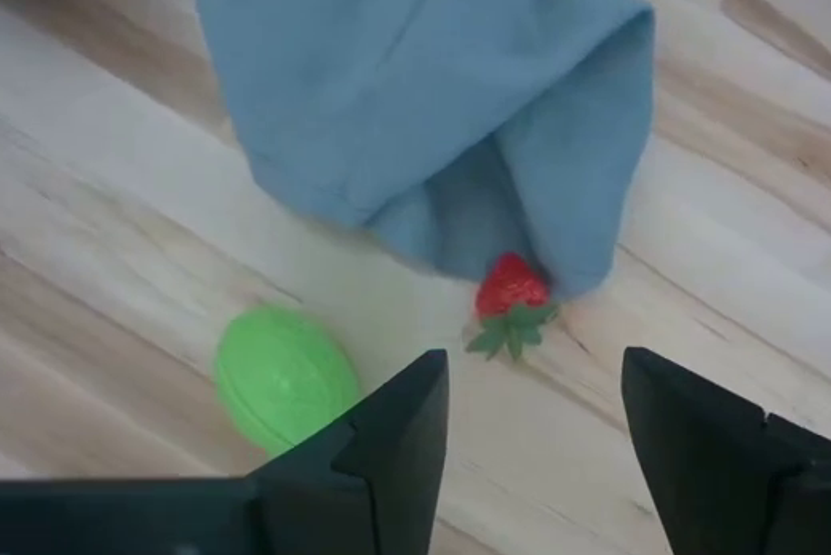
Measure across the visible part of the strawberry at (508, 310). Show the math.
Real size: about 3.1 cm
Edges: (476, 294), (539, 326)
Size in the image = sqrt((539 - 476)^2 + (326 - 294)^2) = 71 px
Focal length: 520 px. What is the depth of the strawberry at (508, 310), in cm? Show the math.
Depth = focal length * real size / size in the image = 520 * 3.1 / 71 = 22.7 cm
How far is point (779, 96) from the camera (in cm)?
24.9
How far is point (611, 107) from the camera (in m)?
0.21
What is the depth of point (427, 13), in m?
0.18
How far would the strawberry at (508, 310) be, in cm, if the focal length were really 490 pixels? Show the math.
Depth = focal length * real size / size in the image = 490 * 3.1 / 71 = 21.4 cm
